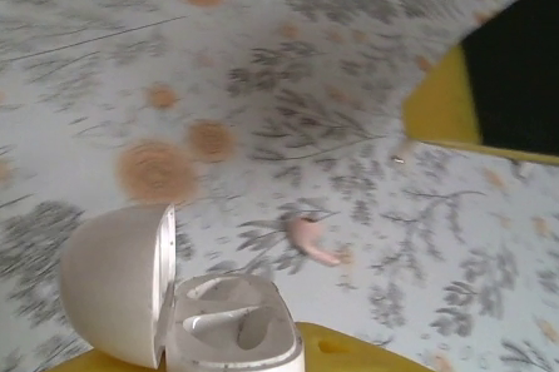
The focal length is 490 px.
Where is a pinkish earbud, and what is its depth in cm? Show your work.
Location: (305, 232)
Edge pixels: (296, 217), (322, 263)
Apparent size = √((322 − 296)² + (263 − 217)²) = 53 px
Actual size ≈ 2.8 cm
Distance = focal length × actual size / apparent size = 490 × 2.8 / 53 = 25.9 cm
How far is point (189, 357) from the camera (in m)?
0.064
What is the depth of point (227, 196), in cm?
26.0
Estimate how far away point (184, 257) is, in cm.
22.9
